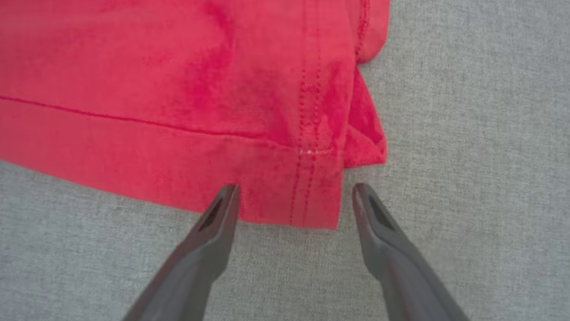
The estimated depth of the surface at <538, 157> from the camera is 12.3 cm.
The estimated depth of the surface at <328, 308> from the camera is 11.6 cm.
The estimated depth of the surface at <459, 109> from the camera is 12.5 cm.
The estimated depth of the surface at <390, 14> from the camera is 13.4 cm.
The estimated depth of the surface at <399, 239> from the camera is 7.6 cm.
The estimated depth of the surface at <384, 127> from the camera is 12.4 cm.
